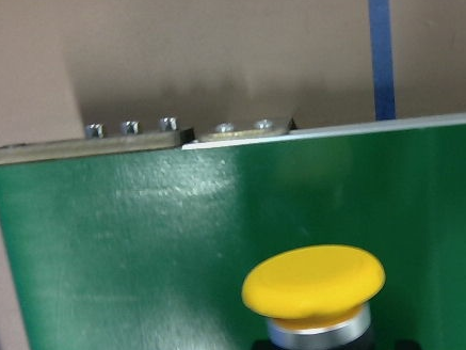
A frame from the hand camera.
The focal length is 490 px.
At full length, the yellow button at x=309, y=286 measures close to 1.8 inches.
